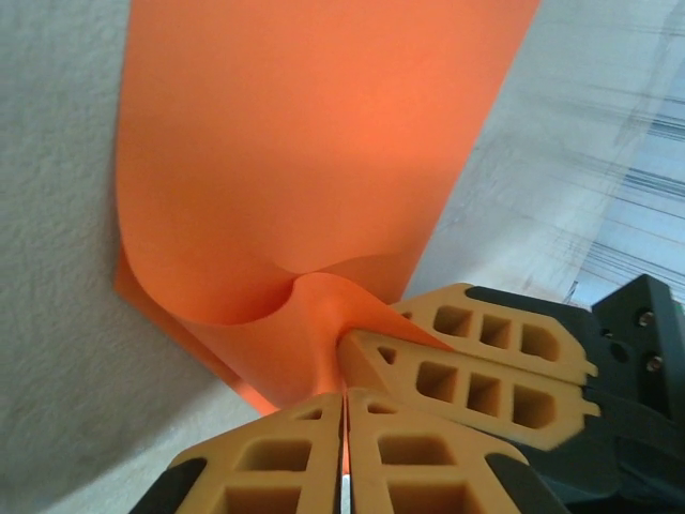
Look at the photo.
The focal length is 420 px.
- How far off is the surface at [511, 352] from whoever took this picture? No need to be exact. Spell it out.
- eleven centimetres
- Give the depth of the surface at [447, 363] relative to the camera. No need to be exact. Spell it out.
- eleven centimetres
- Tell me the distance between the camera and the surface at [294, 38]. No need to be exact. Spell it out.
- seven centimetres
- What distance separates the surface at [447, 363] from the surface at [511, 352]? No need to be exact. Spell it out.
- two centimetres
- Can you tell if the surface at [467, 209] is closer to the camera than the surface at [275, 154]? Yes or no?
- no
